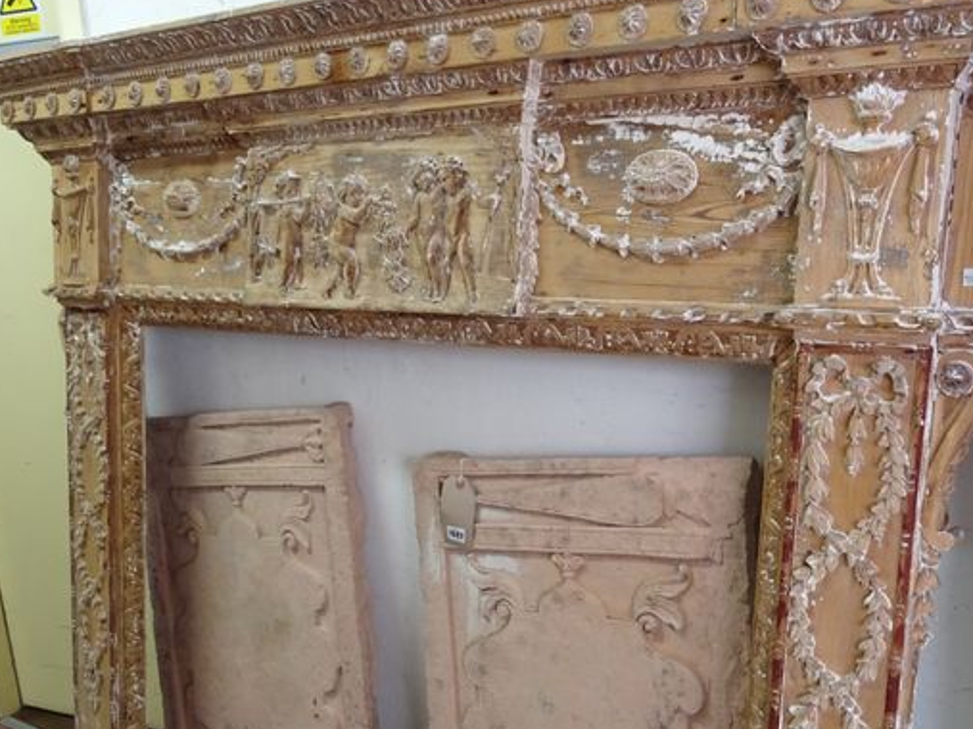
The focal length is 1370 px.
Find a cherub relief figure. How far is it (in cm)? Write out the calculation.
Location: (442, 225)
Endpoints: (440, 160), (446, 296)
Size in the image = √((446 - 440)² + (296 - 160)²) = 136 px
True size ≈ 18.3 cm
Depth = focal length · true size / size in the image = 1370 · 18.3 / 136 = 184.3 cm
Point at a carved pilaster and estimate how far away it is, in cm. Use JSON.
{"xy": [110, 618], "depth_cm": 238.6}
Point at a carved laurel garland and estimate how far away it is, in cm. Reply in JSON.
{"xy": [828, 683], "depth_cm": 161.2}
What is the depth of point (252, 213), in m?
2.045
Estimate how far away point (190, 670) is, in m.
2.504
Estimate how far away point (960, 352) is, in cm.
150.5
